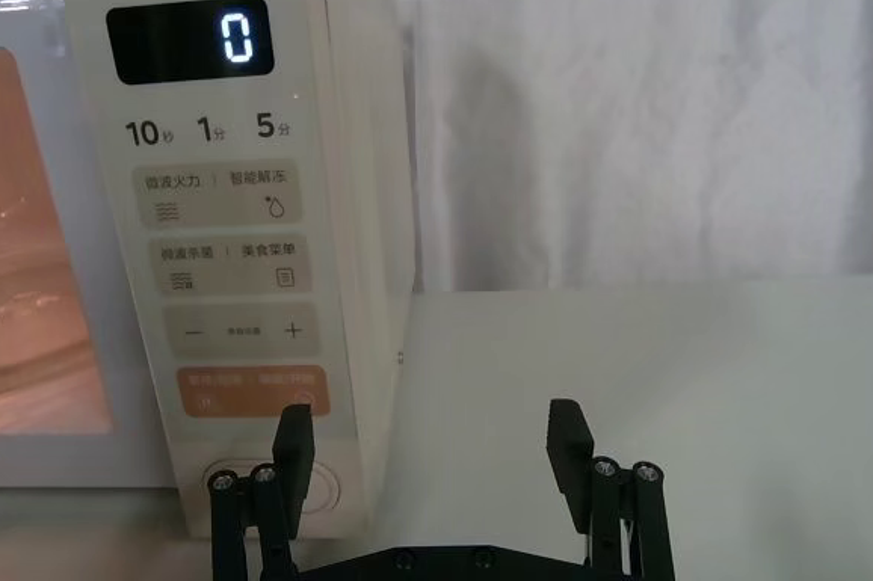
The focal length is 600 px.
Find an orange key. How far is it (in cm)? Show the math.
Position in the image: (246, 390)
Edge pixels: (180, 391), (328, 391)
Apparent span = 328 - 180 = 148 px
Physical span: about 5.8 cm
Depth = focal length * physical span / apparent span = 600 * 5.8 / 148 = 23.5 cm
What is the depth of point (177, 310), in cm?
21.9
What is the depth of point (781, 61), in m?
0.495
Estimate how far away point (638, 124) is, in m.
0.521
